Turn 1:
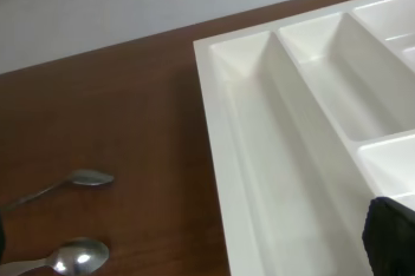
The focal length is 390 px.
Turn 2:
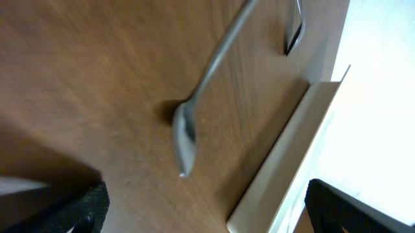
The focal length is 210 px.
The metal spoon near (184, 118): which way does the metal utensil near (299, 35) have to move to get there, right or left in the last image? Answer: Left.
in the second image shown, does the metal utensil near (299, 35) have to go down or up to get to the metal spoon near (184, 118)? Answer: Down.
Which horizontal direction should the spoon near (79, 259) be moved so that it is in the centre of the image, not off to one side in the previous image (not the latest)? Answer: Right.
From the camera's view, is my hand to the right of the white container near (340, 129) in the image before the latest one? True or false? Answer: False.
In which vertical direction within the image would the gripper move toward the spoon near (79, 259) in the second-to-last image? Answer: Down.
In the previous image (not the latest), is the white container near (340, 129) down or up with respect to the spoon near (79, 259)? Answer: Up.
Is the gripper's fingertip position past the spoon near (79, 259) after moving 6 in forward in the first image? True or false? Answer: True.
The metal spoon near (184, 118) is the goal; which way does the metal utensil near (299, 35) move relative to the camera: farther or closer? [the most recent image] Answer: Closer.
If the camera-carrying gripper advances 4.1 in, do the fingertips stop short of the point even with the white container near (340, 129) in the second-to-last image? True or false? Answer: True.
